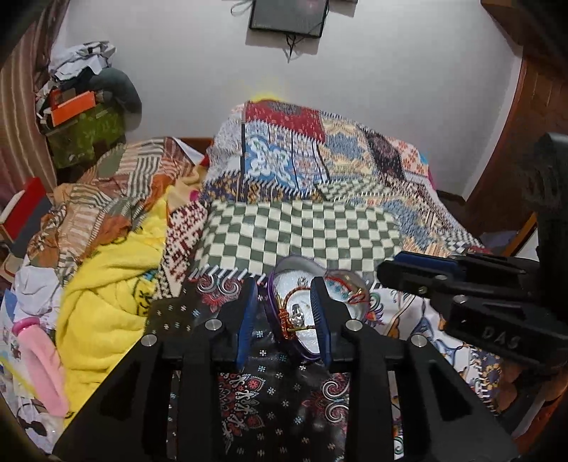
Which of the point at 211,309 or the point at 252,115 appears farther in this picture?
the point at 252,115

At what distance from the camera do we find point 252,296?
105 millimetres

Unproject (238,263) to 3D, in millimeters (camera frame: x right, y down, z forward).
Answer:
(-47, 35, 218)

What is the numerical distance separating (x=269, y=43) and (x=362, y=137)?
0.87 meters

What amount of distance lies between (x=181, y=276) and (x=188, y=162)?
25.18 inches

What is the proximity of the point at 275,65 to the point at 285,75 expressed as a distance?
3.45 inches

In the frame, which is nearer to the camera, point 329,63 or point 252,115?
point 252,115

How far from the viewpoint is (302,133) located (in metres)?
0.56

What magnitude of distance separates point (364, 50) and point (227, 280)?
144.0 cm

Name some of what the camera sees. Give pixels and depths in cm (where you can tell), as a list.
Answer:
- covered hump [312,149]: 55.5 cm
- rumpled yellow towel [110,281]: 21.8 cm
- patterned bedspread [249,384]: 15.0 cm
- braided orange-and-red bracelet [284,320]
- pink bottle [43,359]

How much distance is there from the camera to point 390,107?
1.20 m

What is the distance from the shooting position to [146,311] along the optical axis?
0.23m

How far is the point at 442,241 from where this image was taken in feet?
1.14

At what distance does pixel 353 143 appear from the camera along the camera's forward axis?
2.007 ft

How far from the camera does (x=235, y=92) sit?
1.11 meters

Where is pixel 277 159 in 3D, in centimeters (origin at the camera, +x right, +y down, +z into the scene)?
(-1.7, -15.6, 47.5)

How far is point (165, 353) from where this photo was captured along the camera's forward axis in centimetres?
6.3

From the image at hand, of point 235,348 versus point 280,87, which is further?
point 280,87
